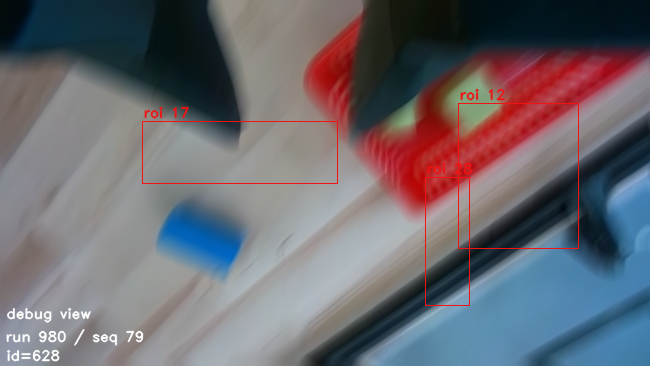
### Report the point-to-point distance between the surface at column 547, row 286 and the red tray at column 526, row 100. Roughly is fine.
1.45 m

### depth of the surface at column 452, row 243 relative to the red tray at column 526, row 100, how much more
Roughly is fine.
0.07 m

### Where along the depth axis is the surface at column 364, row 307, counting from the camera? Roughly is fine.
0.31 m

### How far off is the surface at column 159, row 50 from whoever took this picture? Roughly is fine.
0.06 m

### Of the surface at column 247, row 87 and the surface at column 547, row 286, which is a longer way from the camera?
the surface at column 547, row 286

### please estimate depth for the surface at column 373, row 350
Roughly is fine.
0.31 m

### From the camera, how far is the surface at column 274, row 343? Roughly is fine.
0.33 m

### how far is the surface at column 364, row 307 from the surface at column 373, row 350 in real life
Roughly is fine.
0.04 m

